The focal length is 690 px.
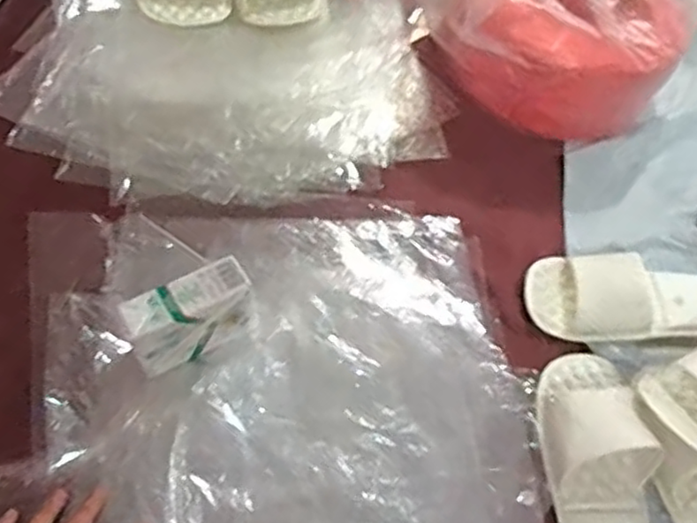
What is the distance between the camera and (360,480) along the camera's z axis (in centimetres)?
57.8

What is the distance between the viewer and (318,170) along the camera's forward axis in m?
0.732

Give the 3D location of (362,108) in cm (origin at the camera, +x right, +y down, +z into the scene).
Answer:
(1.6, -17.1, 76.9)

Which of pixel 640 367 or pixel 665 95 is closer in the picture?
pixel 640 367

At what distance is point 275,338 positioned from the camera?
0.629 metres

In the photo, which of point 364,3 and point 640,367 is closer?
point 640,367

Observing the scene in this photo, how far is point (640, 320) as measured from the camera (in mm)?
664

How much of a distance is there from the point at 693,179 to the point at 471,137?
0.270 meters

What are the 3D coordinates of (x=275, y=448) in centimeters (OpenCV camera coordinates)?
(-6.1, 15.7, 58.2)

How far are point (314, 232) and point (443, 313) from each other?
0.154m

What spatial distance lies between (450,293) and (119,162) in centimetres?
36.1

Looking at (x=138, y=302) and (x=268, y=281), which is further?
(x=268, y=281)

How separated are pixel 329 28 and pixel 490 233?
315 millimetres

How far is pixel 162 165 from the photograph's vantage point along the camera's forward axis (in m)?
0.721

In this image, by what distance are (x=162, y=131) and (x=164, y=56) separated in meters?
0.105

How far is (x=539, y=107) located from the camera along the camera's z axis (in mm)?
792

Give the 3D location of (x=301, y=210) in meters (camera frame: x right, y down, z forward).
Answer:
(-0.048, -0.053, 0.716)

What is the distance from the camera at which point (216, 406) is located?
58.9cm

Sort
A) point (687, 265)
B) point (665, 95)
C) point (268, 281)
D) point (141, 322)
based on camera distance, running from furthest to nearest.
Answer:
1. point (665, 95)
2. point (687, 265)
3. point (268, 281)
4. point (141, 322)

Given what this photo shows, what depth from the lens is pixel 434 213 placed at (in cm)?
73.4

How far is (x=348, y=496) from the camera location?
0.572m

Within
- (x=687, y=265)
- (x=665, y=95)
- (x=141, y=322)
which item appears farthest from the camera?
(x=665, y=95)

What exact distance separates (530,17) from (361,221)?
0.285 meters
